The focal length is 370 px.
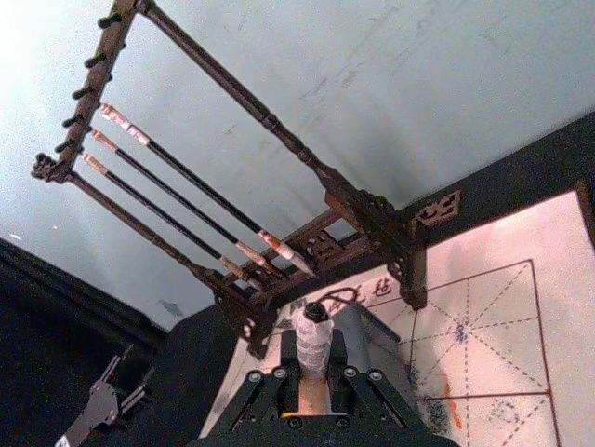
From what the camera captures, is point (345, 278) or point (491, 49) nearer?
point (491, 49)

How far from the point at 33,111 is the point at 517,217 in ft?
2.131

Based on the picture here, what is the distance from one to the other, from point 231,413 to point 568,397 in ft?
0.626

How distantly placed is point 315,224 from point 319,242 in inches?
1.03

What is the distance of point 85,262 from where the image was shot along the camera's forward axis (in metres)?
0.881

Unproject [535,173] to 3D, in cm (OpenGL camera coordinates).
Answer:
(21.3, 4.5, -32.2)

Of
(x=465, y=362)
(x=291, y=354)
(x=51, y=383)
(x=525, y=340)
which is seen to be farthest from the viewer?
(x=51, y=383)

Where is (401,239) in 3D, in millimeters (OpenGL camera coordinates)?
(101, -15, -348)

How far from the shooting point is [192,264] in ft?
1.559

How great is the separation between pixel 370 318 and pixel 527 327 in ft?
0.364

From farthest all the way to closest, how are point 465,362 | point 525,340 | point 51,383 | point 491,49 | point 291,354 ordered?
point 51,383 → point 491,49 → point 465,362 → point 525,340 → point 291,354

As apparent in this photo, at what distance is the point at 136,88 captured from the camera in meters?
0.457

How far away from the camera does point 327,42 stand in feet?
1.139

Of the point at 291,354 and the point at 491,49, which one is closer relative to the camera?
the point at 291,354

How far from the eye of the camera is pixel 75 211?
2.367 ft

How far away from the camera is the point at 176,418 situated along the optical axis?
0.595 meters

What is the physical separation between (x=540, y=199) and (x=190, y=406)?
0.560 m

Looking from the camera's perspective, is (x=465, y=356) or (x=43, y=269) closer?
(x=465, y=356)

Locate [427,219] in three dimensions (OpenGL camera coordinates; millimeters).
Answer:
(144, 5, -399)

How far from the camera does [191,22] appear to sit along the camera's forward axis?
1.226ft

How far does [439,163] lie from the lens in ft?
1.321

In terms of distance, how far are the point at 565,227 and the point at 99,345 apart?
1039 millimetres

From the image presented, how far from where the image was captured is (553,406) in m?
0.201
